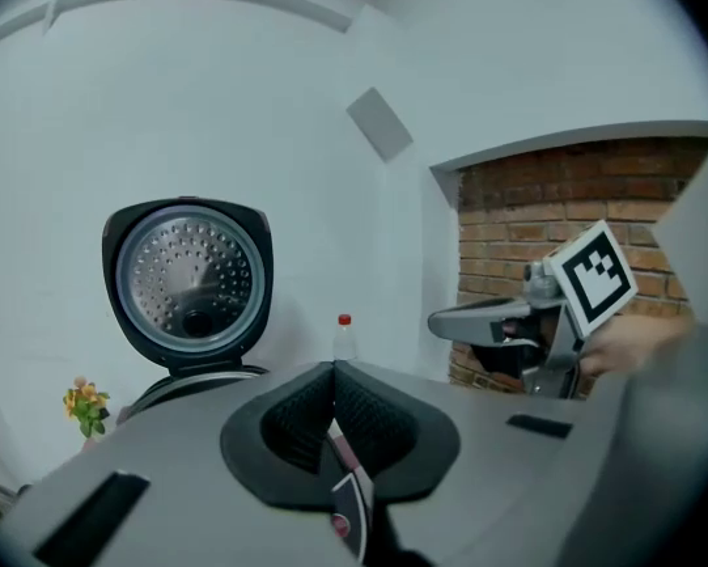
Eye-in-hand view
Point to any lid, then give the depth in cm. If something is missing from the image, reply 'n/a'. (189, 283), 24.0 centimeters
Check: the spot at (251, 197) nearer than 70 centimeters to camera? yes
Can you tell me which is farther away, the spot at (245, 280) or the spot at (448, 295)? the spot at (448, 295)
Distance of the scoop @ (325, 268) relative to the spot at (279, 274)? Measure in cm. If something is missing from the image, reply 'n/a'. n/a
